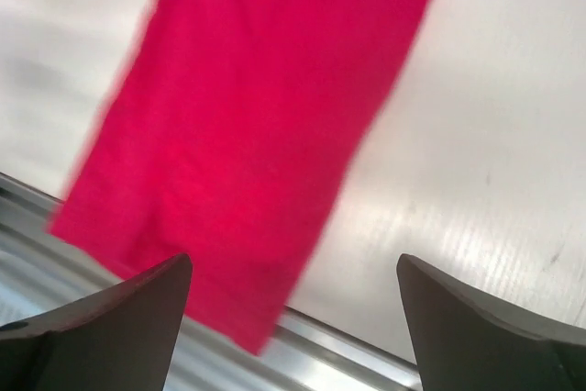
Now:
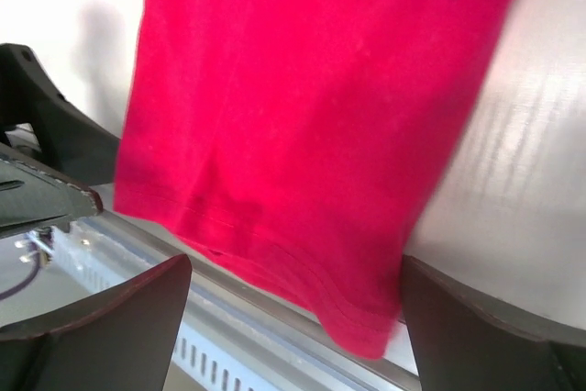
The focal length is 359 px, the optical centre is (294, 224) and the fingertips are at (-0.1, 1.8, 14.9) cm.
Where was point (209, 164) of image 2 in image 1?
[151, 217]
